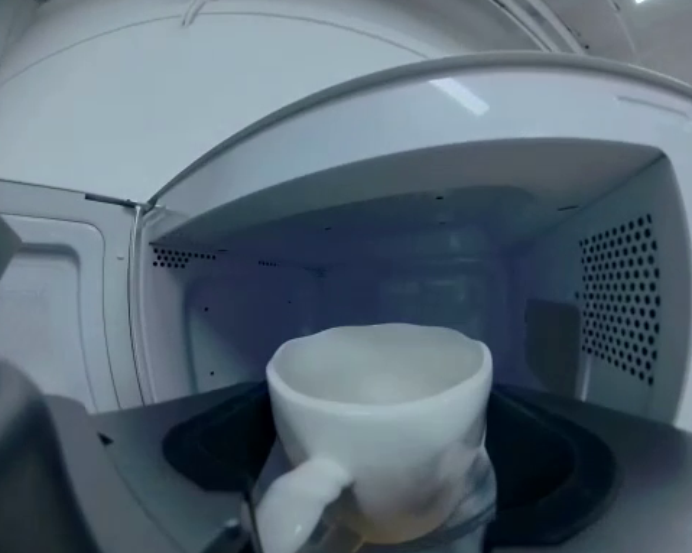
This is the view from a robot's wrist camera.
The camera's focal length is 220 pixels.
**Question:** If I'm looking through this camera, how far away is the point at column 571, row 277 (cm)? Format: JSON
**Answer:** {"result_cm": 9.2}

**Question:** What's the camera's distance to the cup at column 382, row 438 (cm)? Format: JSON
**Answer:** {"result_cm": 5.0}

**Question:** Judging from the image, how far is the point at column 230, row 318 from the cup at column 382, row 438 (cm)? Format: JSON
**Answer:** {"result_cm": 22.3}

**Question:** I wonder if the point at column 369, row 454 is further away from the camera than the point at column 230, row 318. Format: JSON
**Answer:** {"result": false}

**Question:** I want to know how far the point at column 244, row 328 is from the camera. Give it in cm. Format: JSON
**Answer:** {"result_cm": 24.3}

